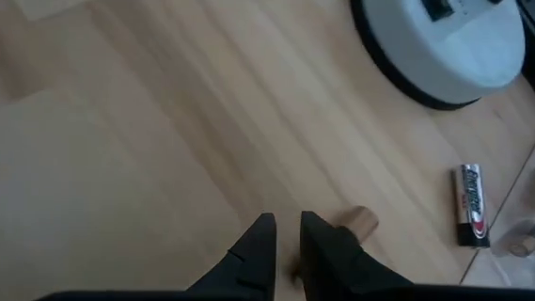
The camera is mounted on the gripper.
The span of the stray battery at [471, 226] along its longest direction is 4.9 cm.
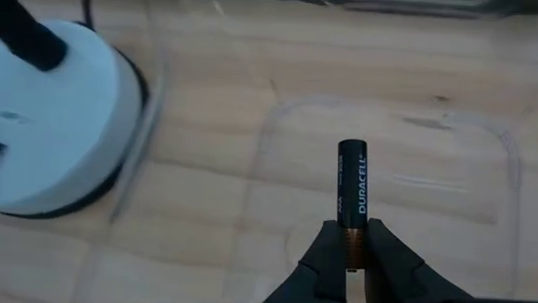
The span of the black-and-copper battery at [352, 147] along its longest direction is 4.3 cm.
